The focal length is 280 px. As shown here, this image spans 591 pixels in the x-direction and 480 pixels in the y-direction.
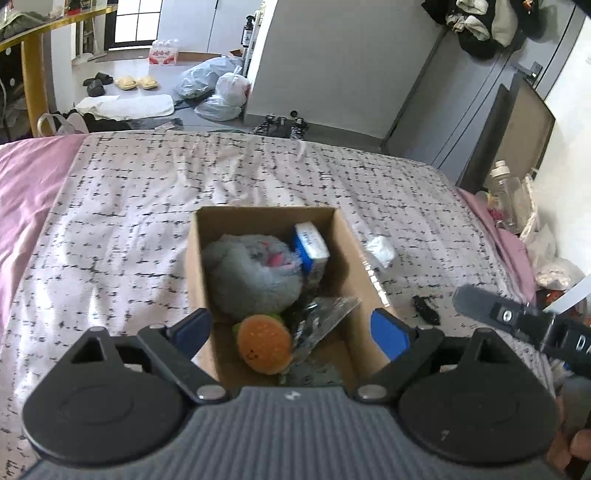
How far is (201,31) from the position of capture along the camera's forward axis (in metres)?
1.729

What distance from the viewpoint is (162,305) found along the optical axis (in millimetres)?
272

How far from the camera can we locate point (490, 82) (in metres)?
0.855

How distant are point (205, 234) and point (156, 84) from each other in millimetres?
1809

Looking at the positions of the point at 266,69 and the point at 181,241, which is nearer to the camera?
the point at 181,241

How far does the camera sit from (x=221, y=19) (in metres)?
1.679

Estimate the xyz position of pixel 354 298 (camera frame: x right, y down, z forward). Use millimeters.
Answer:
(62, 51, 265)

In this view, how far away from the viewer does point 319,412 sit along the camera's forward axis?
0.165 ft

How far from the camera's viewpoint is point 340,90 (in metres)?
1.351

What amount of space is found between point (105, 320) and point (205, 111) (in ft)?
4.570

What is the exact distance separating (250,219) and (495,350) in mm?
238

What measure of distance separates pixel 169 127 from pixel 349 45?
1.027 metres

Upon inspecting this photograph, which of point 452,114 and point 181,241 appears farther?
point 452,114

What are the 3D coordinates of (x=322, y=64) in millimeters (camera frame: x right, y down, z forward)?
(161, -956, 1210)

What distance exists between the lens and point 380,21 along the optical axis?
1.009 meters

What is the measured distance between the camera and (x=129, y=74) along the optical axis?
155.1 cm

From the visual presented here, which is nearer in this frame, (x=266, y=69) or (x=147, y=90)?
(x=266, y=69)

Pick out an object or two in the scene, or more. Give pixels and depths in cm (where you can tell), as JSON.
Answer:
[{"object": "orange burger-shaped soft toy", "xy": [264, 345], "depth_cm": 23.4}, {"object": "open brown cardboard box", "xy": [271, 218], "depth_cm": 27.9}, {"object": "clear plastic packet", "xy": [325, 314]}, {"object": "grey plush toy", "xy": [251, 273], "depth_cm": 24.3}, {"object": "blue-and-white carton", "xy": [312, 247], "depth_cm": 27.3}]
